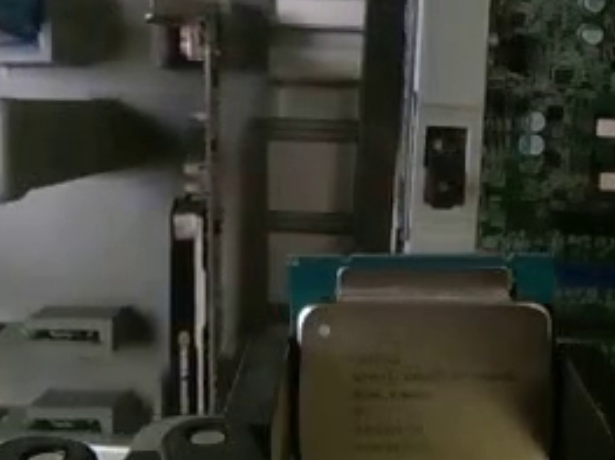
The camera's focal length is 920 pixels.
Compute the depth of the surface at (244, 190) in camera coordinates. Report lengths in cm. 39.5
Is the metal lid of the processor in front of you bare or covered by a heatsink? The processor's metal lid is bare, with no heatsink on it.
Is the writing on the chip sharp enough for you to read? No, the image is too blurry to read the writing clearly.
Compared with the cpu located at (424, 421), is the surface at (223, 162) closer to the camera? no
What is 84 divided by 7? 12
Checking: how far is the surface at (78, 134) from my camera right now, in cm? 33.4
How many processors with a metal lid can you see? One
